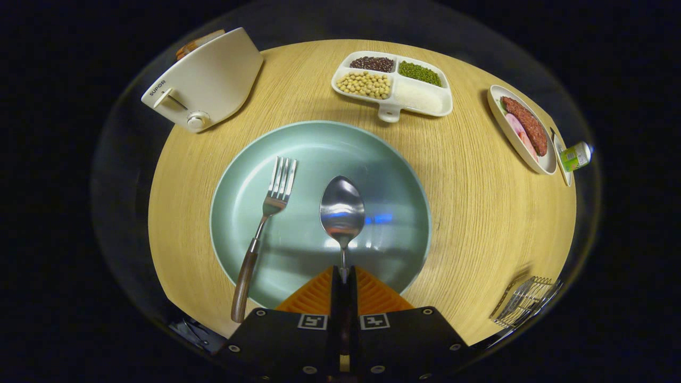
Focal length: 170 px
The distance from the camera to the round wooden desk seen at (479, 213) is 15.3 centimetres.
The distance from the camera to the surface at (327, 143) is 15.8 centimetres.
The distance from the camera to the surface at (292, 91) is 19.4 centimetres.
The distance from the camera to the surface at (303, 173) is 16.3 centimetres.
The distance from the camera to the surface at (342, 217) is 14.2 centimetres.
